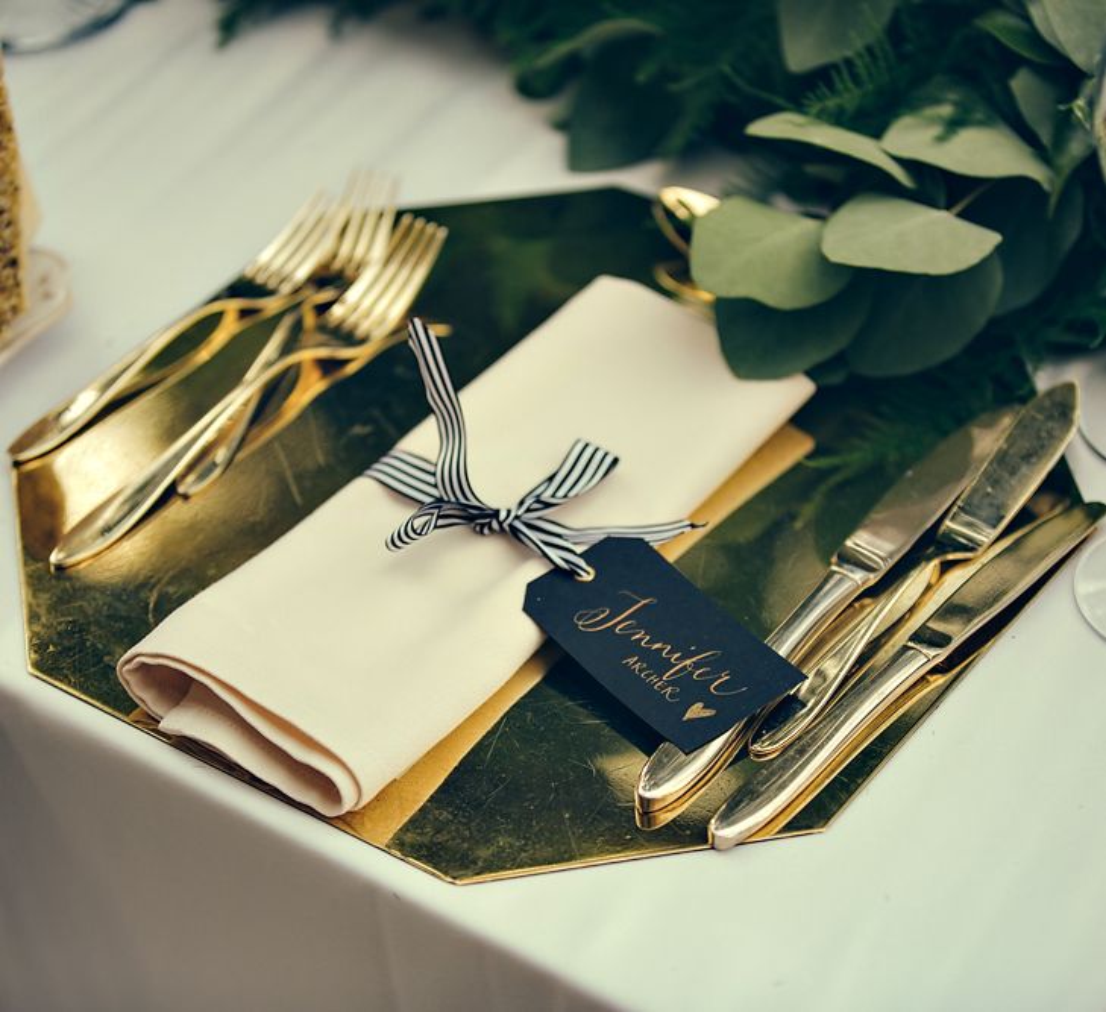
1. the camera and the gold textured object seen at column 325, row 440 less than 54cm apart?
no
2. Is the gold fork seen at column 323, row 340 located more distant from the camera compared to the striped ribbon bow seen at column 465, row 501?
yes
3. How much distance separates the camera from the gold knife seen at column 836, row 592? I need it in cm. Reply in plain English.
The z-distance from the camera to the gold knife seen at column 836, row 592 is 63.0cm.
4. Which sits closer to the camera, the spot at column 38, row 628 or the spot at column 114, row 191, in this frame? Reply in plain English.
Of the two, the spot at column 38, row 628 and the spot at column 114, row 191, the one nearest the camera is the spot at column 38, row 628.
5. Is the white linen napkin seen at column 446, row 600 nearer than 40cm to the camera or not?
no
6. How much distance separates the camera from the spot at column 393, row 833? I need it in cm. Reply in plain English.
The distance from the camera to the spot at column 393, row 833 is 57.3cm.
